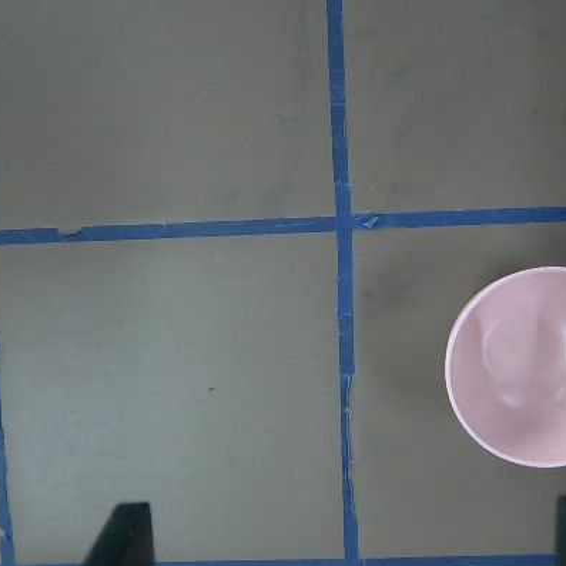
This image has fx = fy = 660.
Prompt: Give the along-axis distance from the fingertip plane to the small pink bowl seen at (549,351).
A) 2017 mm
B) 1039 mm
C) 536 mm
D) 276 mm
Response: D

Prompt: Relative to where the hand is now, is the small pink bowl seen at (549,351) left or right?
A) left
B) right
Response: B

